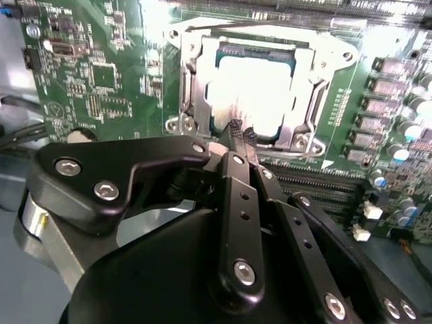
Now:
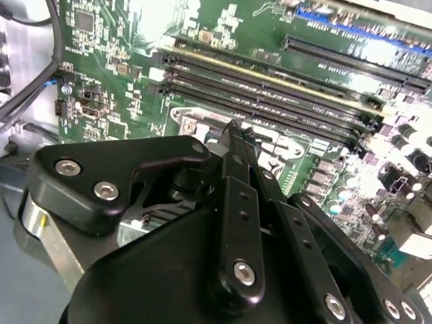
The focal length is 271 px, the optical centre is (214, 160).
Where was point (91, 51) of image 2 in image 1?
out of view
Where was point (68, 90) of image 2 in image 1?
[35, 31]
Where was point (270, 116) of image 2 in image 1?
[303, 5]
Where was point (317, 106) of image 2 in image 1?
out of view
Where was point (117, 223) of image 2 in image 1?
on the gripper
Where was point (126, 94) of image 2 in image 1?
[105, 20]
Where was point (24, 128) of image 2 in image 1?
[3, 101]
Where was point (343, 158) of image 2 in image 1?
[417, 53]
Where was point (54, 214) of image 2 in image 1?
on the gripper
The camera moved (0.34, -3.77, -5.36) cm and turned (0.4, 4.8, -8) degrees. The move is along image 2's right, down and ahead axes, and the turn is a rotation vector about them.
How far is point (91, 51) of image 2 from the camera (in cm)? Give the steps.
In image 1: out of view, so can't triangulate
Depth ≈ 19.0 cm
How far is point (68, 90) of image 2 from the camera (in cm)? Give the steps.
In image 1: (35, 31)
Lens distortion: small
Corrected for the turn = (35, 31) rotated by (-0.4, -4.8, 8) degrees = (23, -1)
Parallax in y = -1 - 90 = -91 px
Pixels from centre = -1 - 160 = -161 px
Depth = (focal length * move down - pixels from centre * move ahead) / parallax = (271 * (-3.77) - (-161) * (-5.36)) / (-91) = (-1021.67 - 862.96) / (-91) = -1884.63 / (-91) = 20.7 cm
